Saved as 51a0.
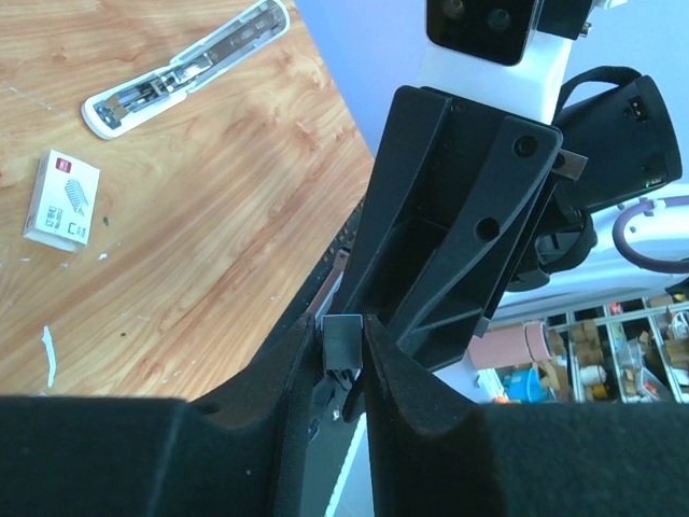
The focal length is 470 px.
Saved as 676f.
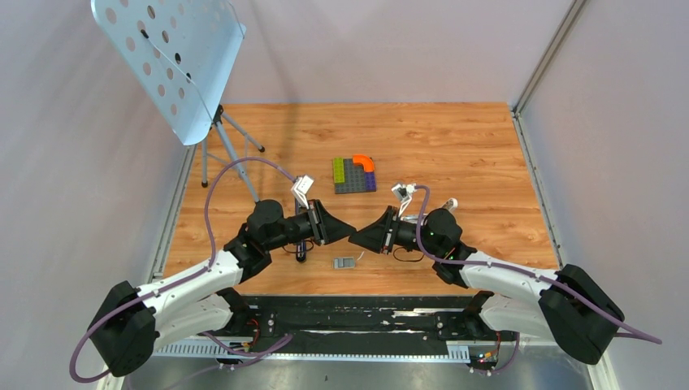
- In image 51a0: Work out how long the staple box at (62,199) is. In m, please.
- 0.057 m
